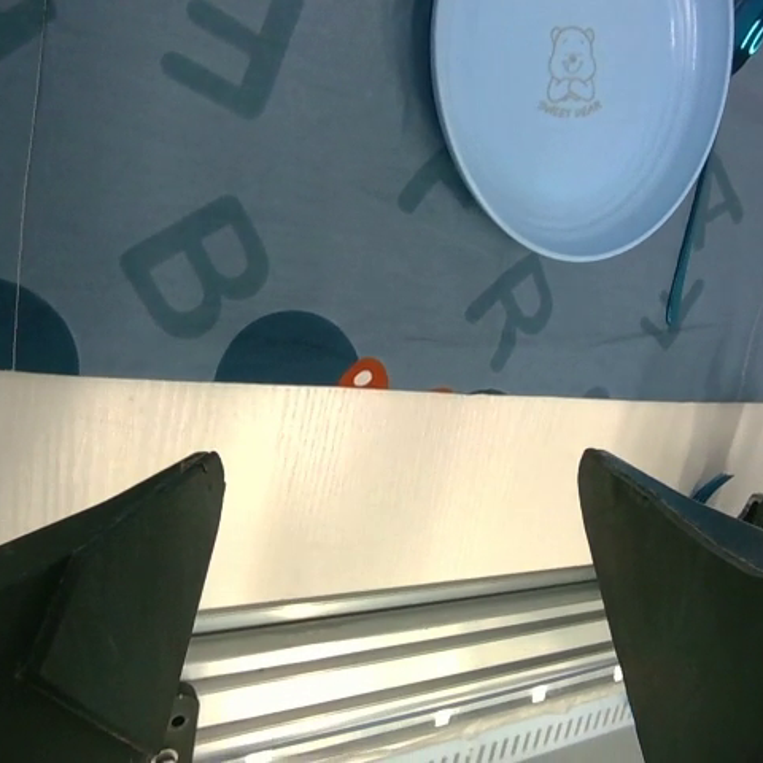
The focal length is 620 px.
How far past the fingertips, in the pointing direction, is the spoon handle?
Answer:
Only counting the approach direction, the spoon handle is forward of the fingertip plane by 25.8 centimeters.
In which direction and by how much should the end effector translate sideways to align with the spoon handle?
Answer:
The lateral shift required before the jaws line up with the spoon handle is 19.1 centimeters right.
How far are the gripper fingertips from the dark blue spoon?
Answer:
Distance from the fingertips to the dark blue spoon: 38.0 centimeters.
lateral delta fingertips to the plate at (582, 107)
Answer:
The TCP must translate sideways to align with the plate, by 9.8 centimeters right.
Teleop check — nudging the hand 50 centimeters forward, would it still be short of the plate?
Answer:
nope
